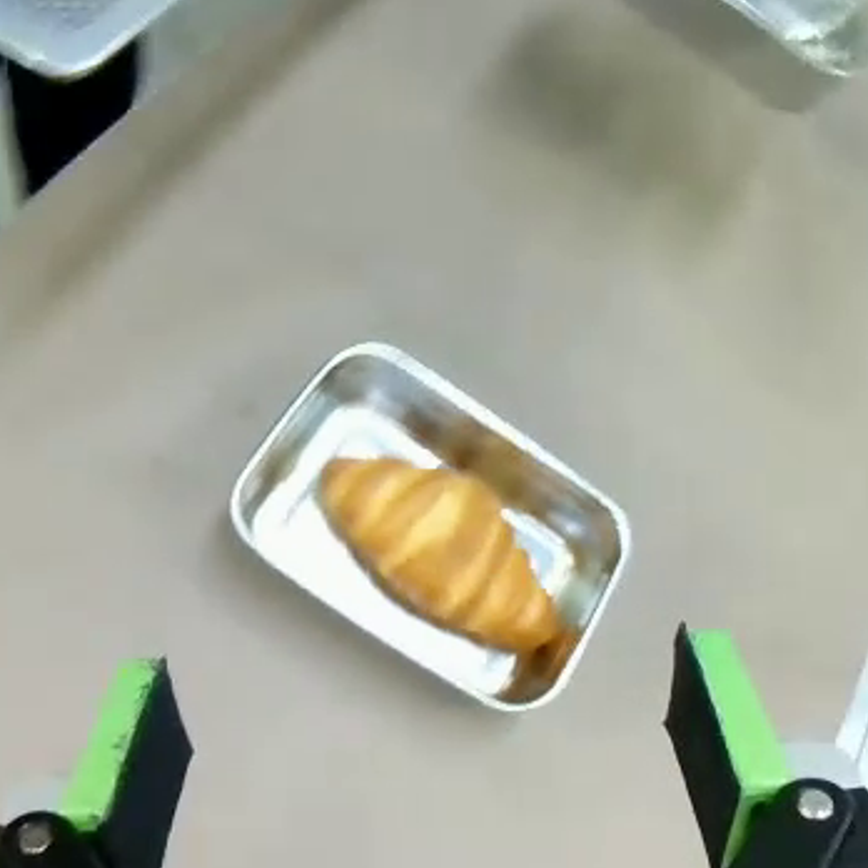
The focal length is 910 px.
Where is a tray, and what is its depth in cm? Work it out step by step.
Location: (370, 402)
Edges: (367, 632), (505, 425)
Size in the image = √((505 − 367)² + (632 − 425)²) = 249 px
Physical size ≈ 12.9 cm
Depth = focal length × physical size ÷ size in the image = 910 × 12.9 ÷ 249 = 47.1 cm
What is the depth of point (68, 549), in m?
0.443
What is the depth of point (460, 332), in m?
0.548
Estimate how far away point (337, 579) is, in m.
0.466
